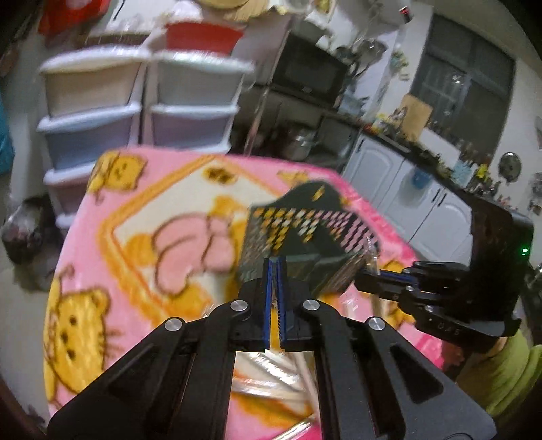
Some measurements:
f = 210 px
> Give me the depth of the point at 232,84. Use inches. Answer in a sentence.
The depth of the point at 232,84 is 23.9 in.
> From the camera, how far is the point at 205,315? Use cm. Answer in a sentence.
The distance from the camera to the point at 205,315 is 23.2 cm.
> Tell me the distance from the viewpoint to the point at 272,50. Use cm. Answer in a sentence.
The depth of the point at 272,50 is 62.9 cm.
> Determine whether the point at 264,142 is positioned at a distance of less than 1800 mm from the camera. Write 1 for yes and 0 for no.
1
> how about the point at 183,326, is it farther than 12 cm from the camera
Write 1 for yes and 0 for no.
0
